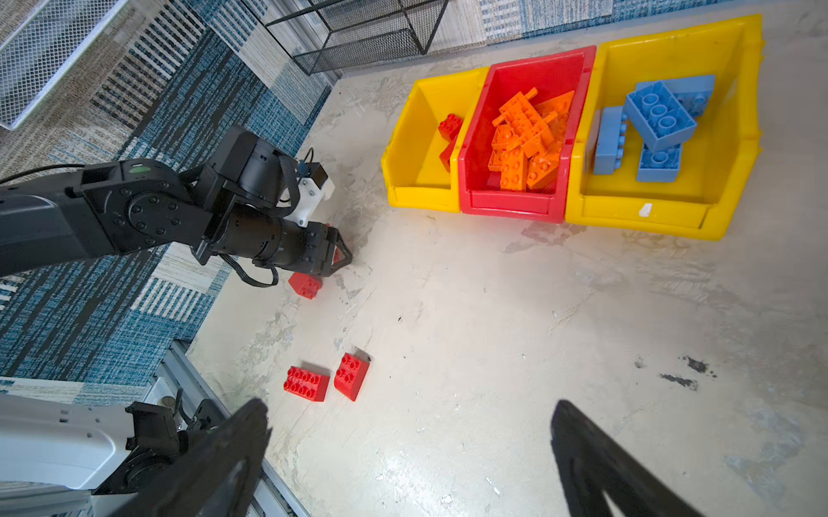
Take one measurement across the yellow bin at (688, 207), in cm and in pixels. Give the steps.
Physical span ≈ 18.2 cm
Opposite edges: (656, 232), (681, 30)
Span in the image = √((681 − 656)² + (232 − 30)²) = 204 px
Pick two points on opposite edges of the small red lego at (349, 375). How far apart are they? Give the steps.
Physical span ≈ 4.7 cm
Opposite edges: (343, 393), (357, 357)
Span in the image = √((357 − 343)² + (393 − 357)²) = 39 px
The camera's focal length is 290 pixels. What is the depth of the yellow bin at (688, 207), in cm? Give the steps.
Depth = focal length × physical span / span in the image = 290 × 18.2 / 204 = 25.9 cm
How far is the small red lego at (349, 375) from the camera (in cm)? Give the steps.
Depth = focal length × physical span / span in the image = 290 × 4.7 / 39 = 34.9 cm
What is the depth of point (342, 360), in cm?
38.4
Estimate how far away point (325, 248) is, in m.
0.39
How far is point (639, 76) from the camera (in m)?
0.32
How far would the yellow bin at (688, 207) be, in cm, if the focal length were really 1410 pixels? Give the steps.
Depth = focal length × physical span / span in the image = 1410 × 18.2 / 204 = 125.8 cm
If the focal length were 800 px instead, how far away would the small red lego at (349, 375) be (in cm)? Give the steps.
Depth = focal length × physical span / span in the image = 800 × 4.7 / 39 = 96.4 cm
